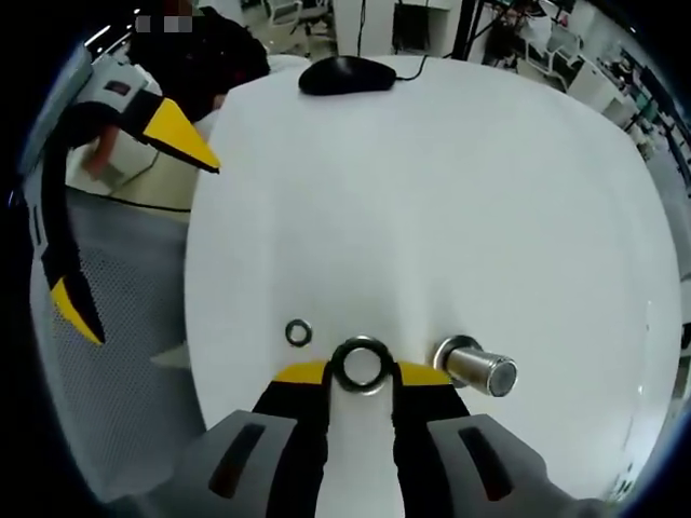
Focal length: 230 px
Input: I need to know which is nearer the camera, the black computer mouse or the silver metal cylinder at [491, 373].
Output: The silver metal cylinder
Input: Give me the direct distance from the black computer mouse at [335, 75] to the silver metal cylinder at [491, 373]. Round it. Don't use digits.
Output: Twenty-nine centimetres
